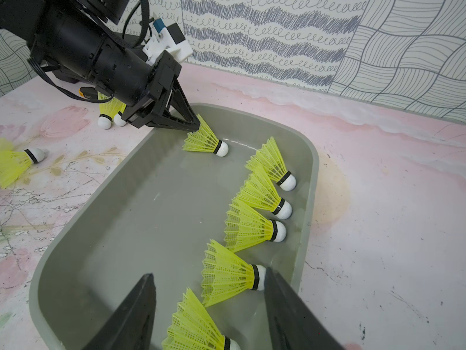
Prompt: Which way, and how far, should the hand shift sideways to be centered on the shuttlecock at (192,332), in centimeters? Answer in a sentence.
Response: Relative to the jaws, the side-to-side position of the shuttlecock at (192,332) is 1.6 cm left.

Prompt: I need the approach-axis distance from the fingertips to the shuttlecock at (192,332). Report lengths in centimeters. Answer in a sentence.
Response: The approach-axis offset between the TCP and the shuttlecock at (192,332) is 3.7 cm.

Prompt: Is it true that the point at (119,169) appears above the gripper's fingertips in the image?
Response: Yes.

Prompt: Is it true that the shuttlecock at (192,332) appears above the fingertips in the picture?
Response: No.

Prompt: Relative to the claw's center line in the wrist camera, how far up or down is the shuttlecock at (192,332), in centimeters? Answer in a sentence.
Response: The vertical component of the shuttlecock at (192,332)'s offset from the gripper axis, in the wrist image, is 11.7 cm down.

